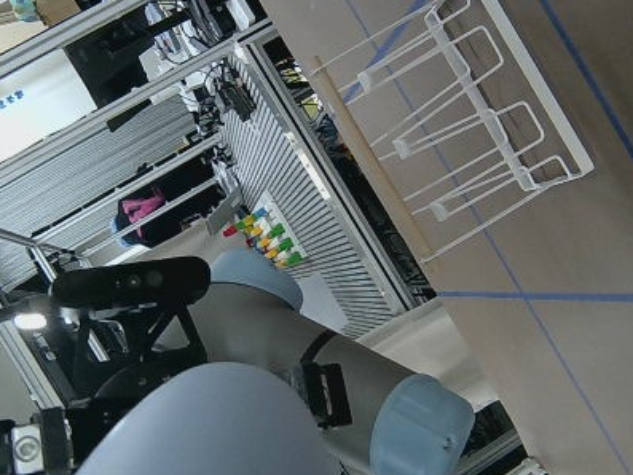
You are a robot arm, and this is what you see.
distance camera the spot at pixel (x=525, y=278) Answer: Around 101.5 cm
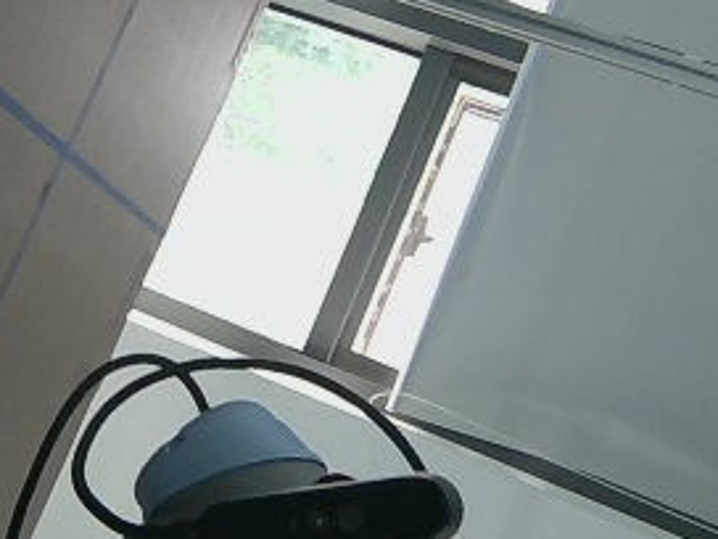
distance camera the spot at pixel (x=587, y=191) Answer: Around 268.3 cm
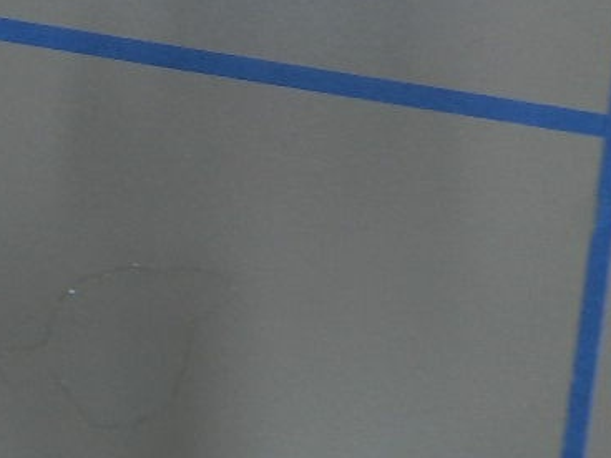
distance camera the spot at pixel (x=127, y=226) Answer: Around 32.1 cm
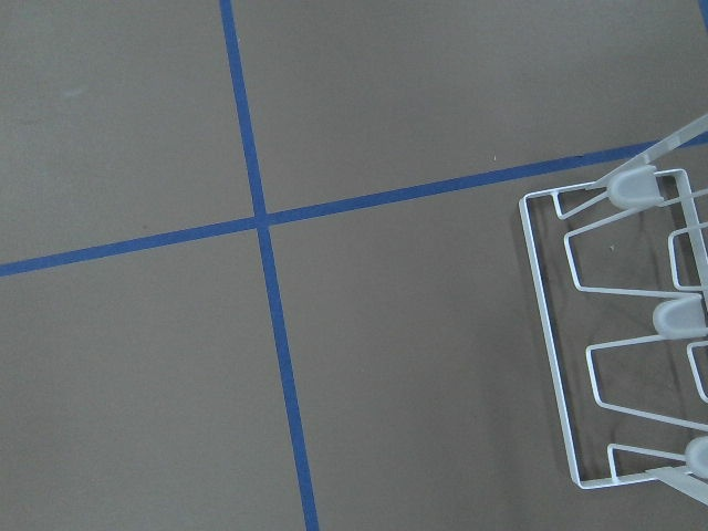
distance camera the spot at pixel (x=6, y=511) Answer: Around 41.4 cm
